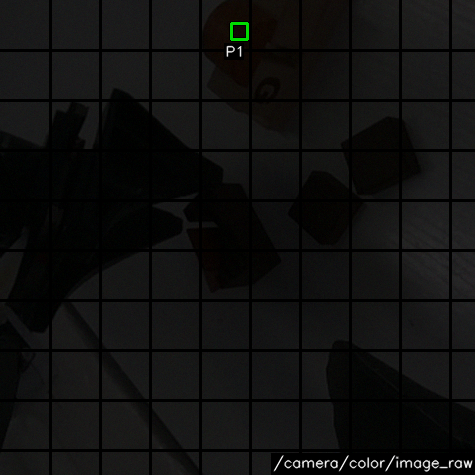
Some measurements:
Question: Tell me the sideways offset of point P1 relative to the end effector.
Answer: Right: 2.7 centimetres.

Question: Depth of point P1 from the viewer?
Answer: 28.1 centimetres.

